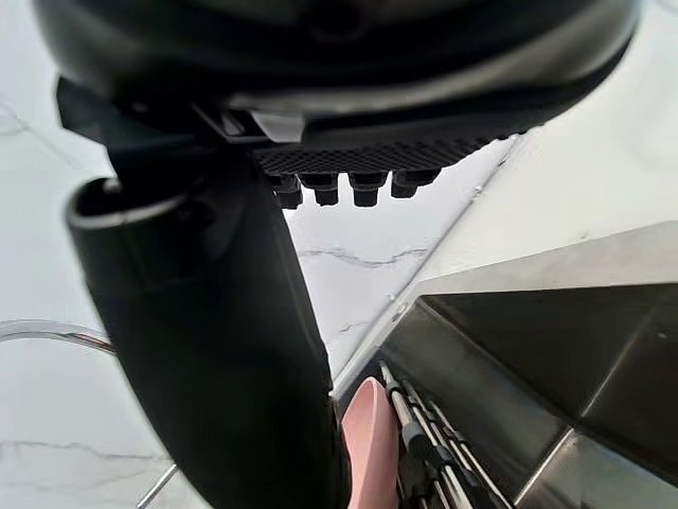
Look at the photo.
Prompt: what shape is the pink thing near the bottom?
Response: It has a curved, rounded outline that narrows toward the top.

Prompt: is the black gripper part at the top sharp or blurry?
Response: Blurry, out of focus

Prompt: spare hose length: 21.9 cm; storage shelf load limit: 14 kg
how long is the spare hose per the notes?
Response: The spare hose is 21.9 cm long.

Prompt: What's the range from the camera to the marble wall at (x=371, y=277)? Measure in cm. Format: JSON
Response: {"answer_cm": 50.5}

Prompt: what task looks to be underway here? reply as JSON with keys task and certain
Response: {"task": "possibly handling or reaching for dishware near a rack", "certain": false}

